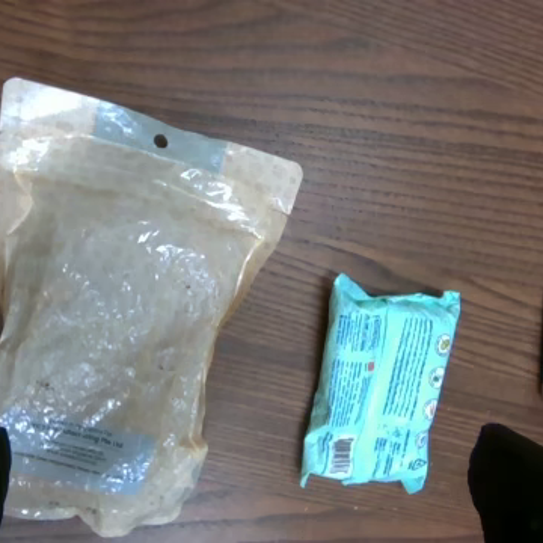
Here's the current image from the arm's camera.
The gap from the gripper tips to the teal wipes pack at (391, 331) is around 0.201 metres.
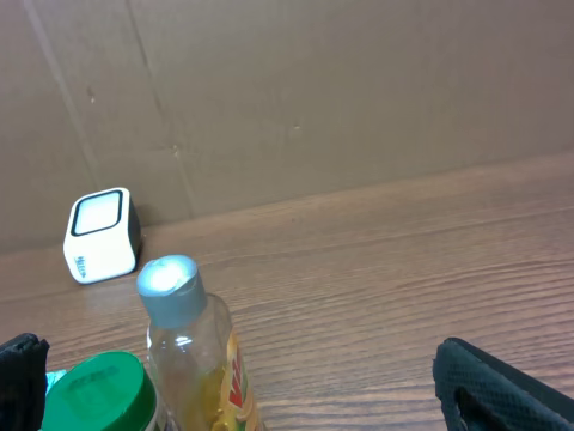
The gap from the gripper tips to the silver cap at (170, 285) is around 0.096 metres.
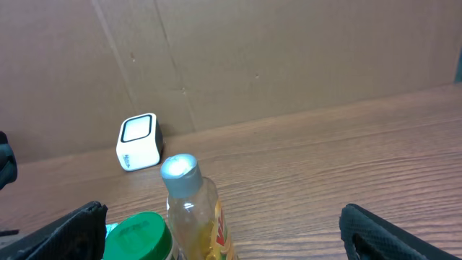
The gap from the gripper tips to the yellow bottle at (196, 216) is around 0.108 metres.
